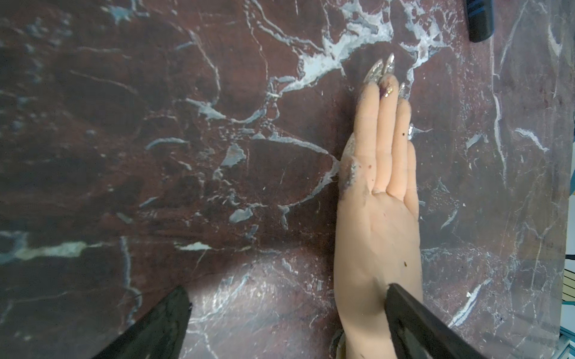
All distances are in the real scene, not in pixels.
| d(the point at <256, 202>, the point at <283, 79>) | 2.8 in |
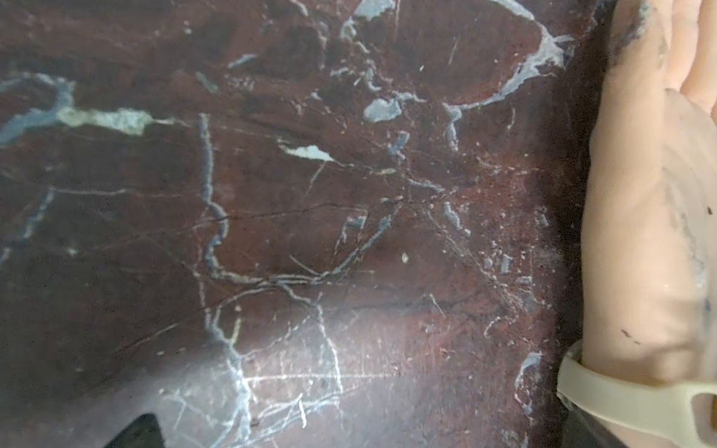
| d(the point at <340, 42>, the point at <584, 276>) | 4.4 in |
